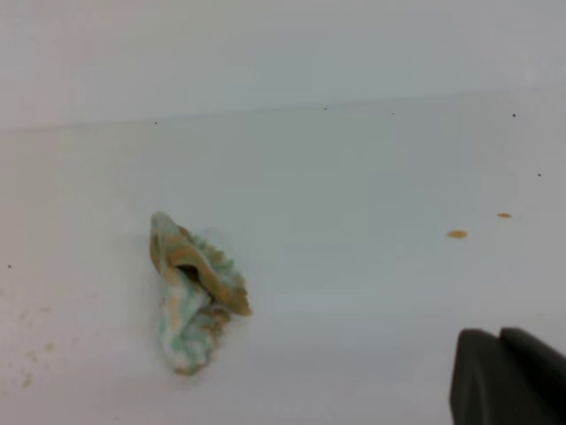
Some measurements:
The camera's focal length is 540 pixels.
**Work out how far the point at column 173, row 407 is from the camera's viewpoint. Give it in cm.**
approximately 30.2 centimeters

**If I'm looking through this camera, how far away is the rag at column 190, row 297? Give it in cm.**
approximately 33.6 centimeters

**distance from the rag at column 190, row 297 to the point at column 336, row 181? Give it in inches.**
approximately 7.6 inches

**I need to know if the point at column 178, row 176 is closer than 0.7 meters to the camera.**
yep

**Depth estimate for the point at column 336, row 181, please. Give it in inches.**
approximately 18.6 inches

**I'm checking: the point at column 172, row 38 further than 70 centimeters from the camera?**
nope

